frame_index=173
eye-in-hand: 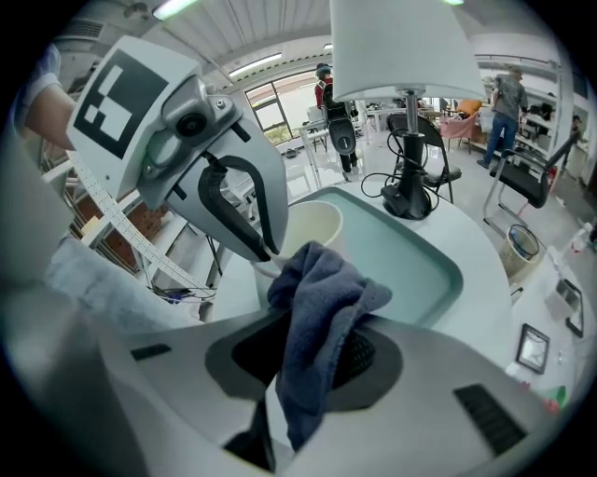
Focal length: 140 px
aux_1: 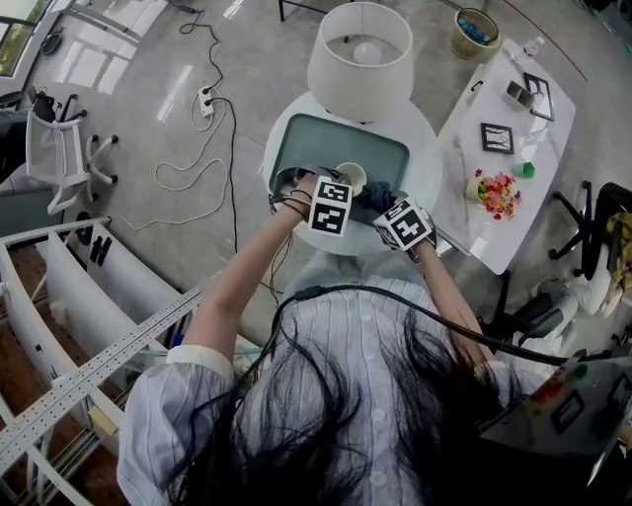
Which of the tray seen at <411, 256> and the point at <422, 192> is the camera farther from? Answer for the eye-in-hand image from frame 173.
The point at <422, 192>.
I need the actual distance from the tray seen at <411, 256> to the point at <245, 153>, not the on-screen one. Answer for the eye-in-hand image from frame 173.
23.3 cm.
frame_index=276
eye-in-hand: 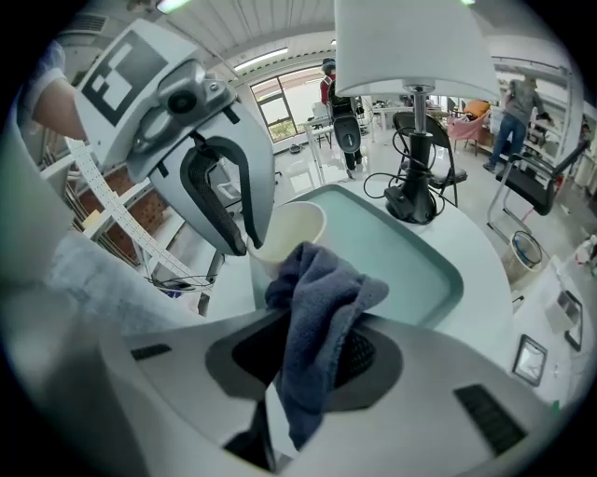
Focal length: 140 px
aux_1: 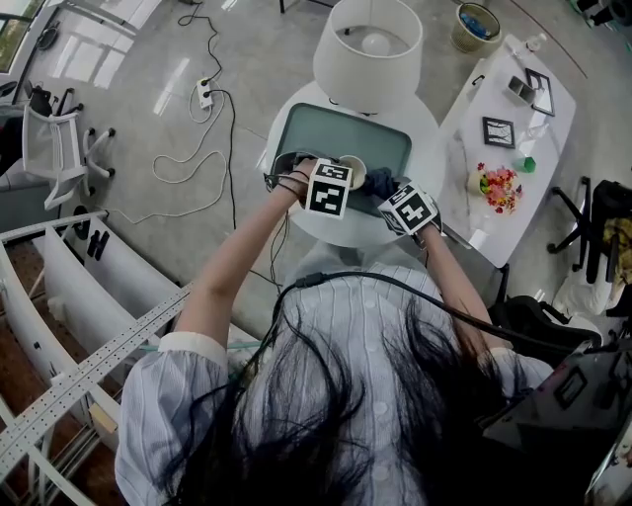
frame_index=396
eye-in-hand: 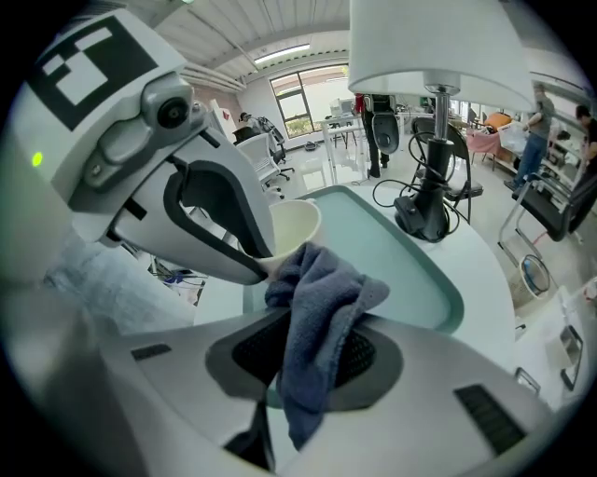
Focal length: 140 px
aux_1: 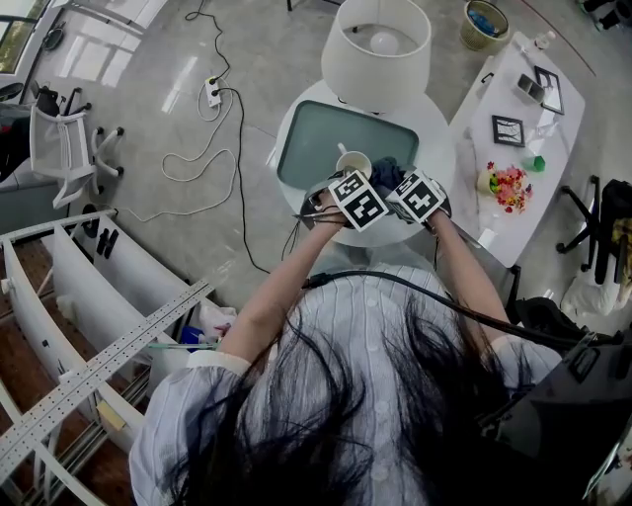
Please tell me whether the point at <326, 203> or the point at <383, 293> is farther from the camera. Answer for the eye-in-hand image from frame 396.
The point at <326, 203>.
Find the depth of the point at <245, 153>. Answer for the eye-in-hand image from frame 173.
9.3 cm.
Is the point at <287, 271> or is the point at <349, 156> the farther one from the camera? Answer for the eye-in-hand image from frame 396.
The point at <349, 156>.
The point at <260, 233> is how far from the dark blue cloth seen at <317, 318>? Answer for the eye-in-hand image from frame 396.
6.9 cm.
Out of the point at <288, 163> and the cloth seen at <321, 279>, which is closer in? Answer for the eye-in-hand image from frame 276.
The cloth seen at <321, 279>.
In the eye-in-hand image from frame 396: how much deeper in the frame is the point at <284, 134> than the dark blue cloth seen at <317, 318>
351.1 cm.
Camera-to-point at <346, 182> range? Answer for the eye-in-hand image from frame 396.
181.3 cm.
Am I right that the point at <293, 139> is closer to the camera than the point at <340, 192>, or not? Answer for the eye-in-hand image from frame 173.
No.
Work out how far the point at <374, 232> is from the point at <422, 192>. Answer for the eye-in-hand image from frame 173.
11.5 cm.
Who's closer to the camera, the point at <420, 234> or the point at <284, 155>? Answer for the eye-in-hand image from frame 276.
The point at <420, 234>.
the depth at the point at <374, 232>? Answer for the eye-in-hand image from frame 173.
22.3 cm.
